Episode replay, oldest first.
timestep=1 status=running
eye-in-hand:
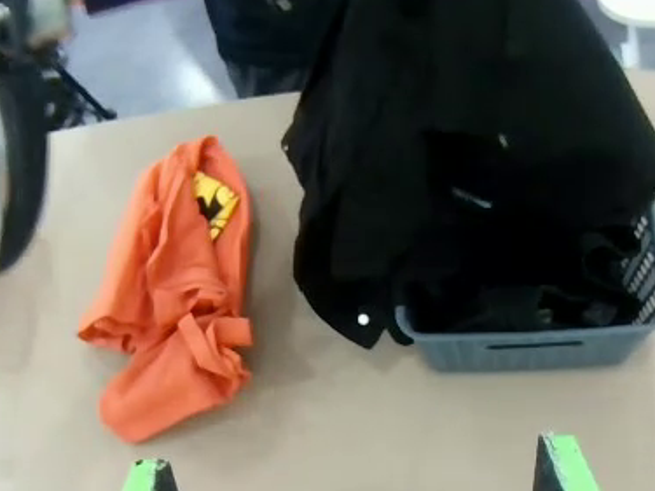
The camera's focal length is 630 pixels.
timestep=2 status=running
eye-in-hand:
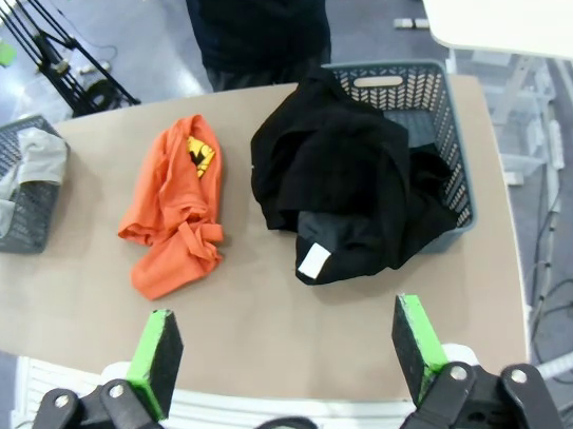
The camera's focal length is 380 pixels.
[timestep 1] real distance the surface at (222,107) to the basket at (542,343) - 530 millimeters.
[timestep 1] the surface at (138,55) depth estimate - 2297 millimeters.
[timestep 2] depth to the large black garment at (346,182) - 475 millimeters.
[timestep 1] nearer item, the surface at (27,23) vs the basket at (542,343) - The surface at (27,23).
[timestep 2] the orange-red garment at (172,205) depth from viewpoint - 633 millimeters.
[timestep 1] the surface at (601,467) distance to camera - 516 millimeters.
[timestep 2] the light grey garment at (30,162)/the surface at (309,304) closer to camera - The surface at (309,304).
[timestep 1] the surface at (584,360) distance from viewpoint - 544 millimeters.
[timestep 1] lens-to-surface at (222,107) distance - 828 millimeters.
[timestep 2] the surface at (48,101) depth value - 2139 millimeters.
